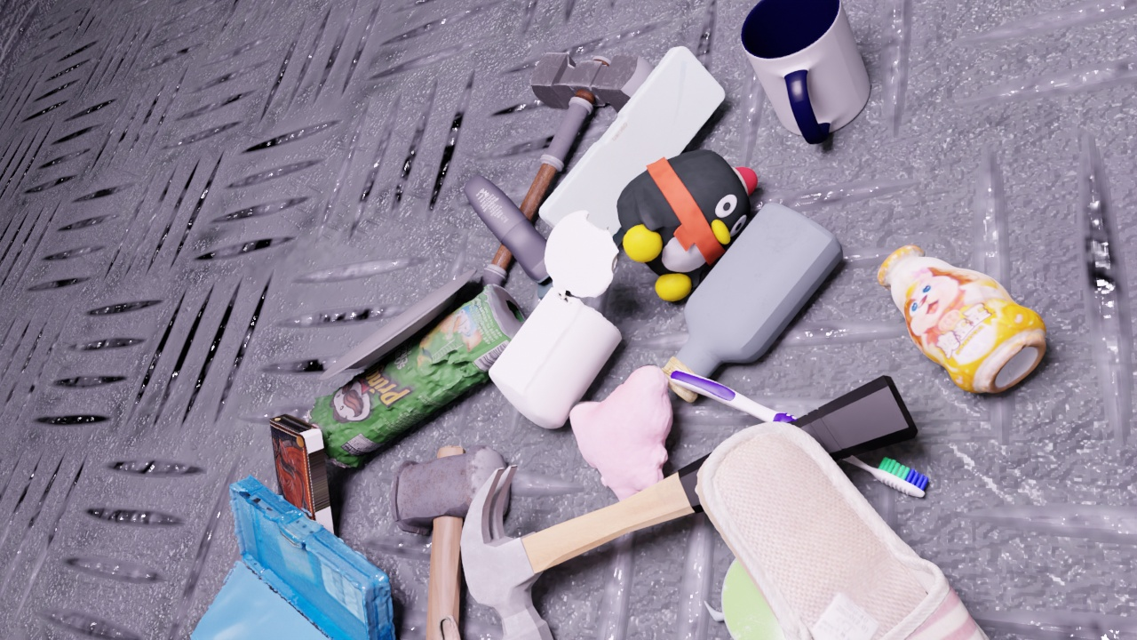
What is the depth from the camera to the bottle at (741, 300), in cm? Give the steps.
Edge pixels: (797, 211), (667, 373)
Actual span across the view ≈ 15.8 cm
Span in the image = √((797 - 667)² + (373 - 211)²) = 208 px
Focal length ≈ 820 px
Depth = focal length · actual span / span in the image = 820 · 15.8 / 208 = 62.3 cm
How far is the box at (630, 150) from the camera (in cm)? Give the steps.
Edge pixels: (693, 54), (552, 227)
Actual span across the view ≈ 20.7 cm
Span in the image = √((693 - 552)² + (227 - 54)²) = 223 px
Depth = focal length · actual span / span in the image = 820 · 20.7 / 223 = 76.1 cm
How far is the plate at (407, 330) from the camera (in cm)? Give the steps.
Edge pixels: (324, 379), (474, 271)
Actual span across the view ≈ 17.6 cm
Span in the image = √((474 - 324)² + (379 - 271)²) = 185 px
Depth = focal length · actual span / span in the image = 820 · 17.6 / 185 = 78.0 cm
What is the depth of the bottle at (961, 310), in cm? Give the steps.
Edge pixels: (885, 260), (1028, 374)
Actual span across the view ≈ 11.9 cm
Span in the image = √((1028 - 885)² + (374 - 260)²) = 183 px
Depth = focal length · actual span / span in the image = 820 · 11.9 / 183 = 53.3 cm
